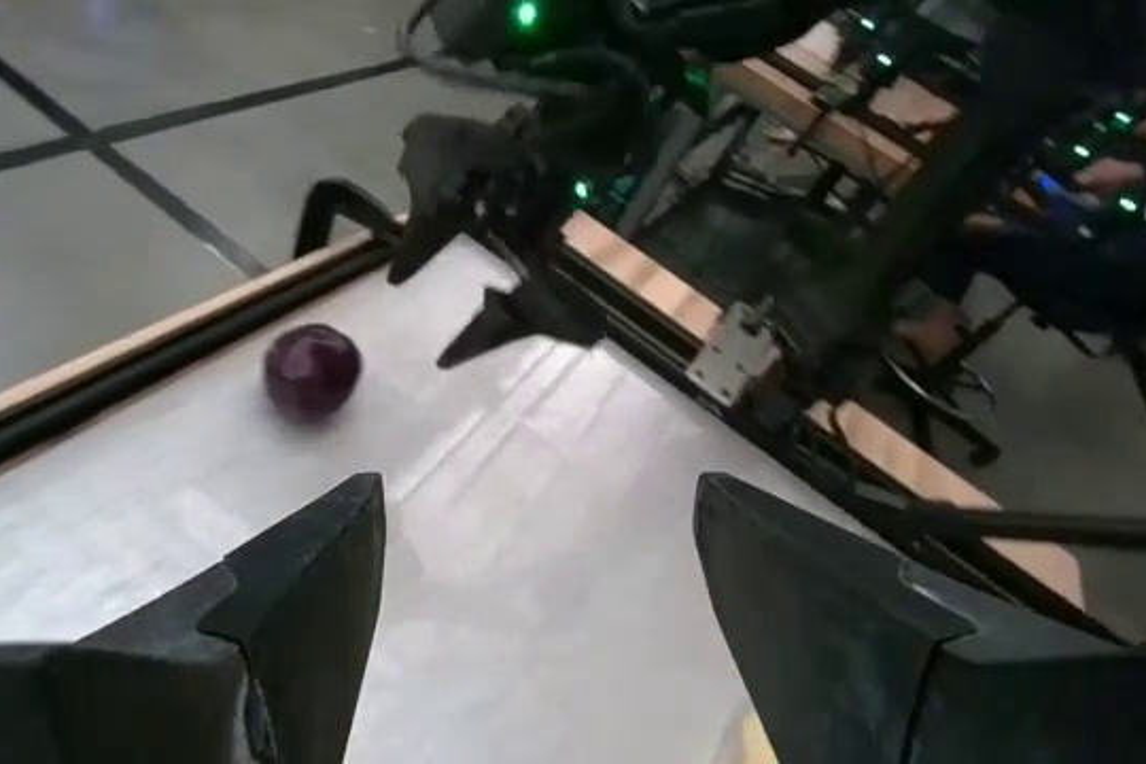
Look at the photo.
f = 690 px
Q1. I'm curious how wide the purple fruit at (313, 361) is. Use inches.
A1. 2.4

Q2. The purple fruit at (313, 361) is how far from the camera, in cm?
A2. 45.9

